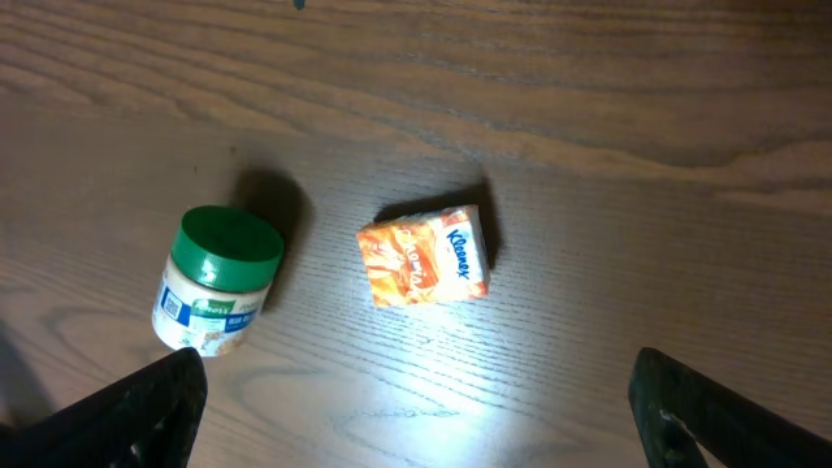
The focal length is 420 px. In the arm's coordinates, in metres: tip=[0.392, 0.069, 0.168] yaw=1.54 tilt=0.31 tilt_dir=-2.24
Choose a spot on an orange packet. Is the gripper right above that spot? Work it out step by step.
Orange packet: pixel (423, 248)
Where the gripper would land: (482, 229)
Gap right in the image ≈ -0.033 m
Gap up in the image ≈ -0.012 m
Image right, in the arm's axes = (cos(yaw), sin(yaw)) = (cos(1.54), sin(1.54)) = (0.031, 1.000)
Image up, in the arm's axes = (-sin(yaw), cos(yaw)) = (-1.000, 0.031)
Move = gap right × image right + gap up × image up = -0.033 × (0.031, 1.000) + (-0.012) × (-1.000, 0.031) = (0.011, -0.033) m
Goal = tip + move = (0.392, 0.069) + (0.011, -0.033) = (0.403, 0.036) m
Length of the move = √(0.011² + (-0.033)²) = 0.035 m
Lined up (within 0.02 m)? 0.035 ≥ 0.02, so no
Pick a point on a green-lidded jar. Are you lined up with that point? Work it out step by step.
Green-lidded jar: pixel (226, 251)
Where the gripper would land: (482, 229)
Gap right in the image ≈ -0.151 m
Gap up in the image ≈ -0.018 m
Image right, in the arm's axes = (cos(yaw), sin(yaw)) = (cos(1.54), sin(1.54)) = (0.031, 1.000)
Image up, in the arm's axes = (-sin(yaw), cos(yaw)) = (-1.000, 0.031)
Move = gap right × image right + gap up × image up = -0.151 × (0.031, 1.000) + (-0.018) × (-1.000, 0.031) = (0.013, -0.152) m
Goal = tip + move = (0.392, 0.069) + (0.013, -0.152) = (0.405, -0.083) m
Length of the move = √(0.013² + (-0.152)²) = 0.153 m
Lined up (within 0.02 m)? 0.153 ≥ 0.02, so no
